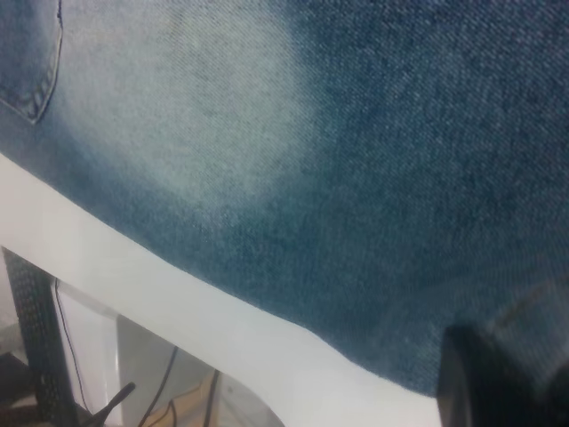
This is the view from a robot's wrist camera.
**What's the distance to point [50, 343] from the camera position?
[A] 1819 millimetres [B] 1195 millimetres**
[B] 1195 millimetres

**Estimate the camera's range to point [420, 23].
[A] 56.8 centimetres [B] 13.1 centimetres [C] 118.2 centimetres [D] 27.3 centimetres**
[B] 13.1 centimetres

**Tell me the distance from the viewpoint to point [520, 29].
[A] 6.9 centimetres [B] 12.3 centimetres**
[B] 12.3 centimetres

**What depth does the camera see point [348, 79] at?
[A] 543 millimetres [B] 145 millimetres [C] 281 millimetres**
[B] 145 millimetres

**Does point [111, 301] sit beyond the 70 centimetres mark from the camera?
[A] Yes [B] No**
[B] No

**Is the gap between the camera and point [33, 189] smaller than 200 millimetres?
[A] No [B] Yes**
[A] No

